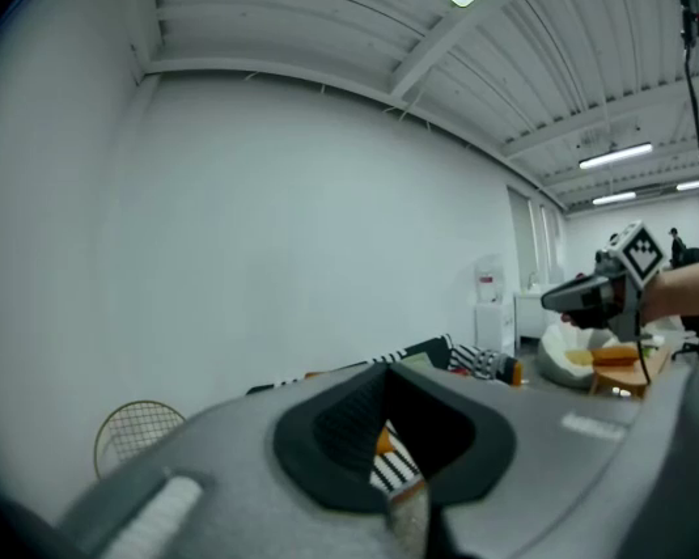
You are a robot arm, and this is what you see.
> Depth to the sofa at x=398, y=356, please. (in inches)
Approx. 66.6 in
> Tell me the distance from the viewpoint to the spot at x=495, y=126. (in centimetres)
Approx. 186.4 cm
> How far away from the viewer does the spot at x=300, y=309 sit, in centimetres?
Approx. 145.8 cm
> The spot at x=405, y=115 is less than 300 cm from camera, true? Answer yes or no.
Yes
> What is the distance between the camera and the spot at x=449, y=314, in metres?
Approx. 2.011 m
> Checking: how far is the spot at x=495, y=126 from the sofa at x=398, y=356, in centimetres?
Approx. 329.3 cm
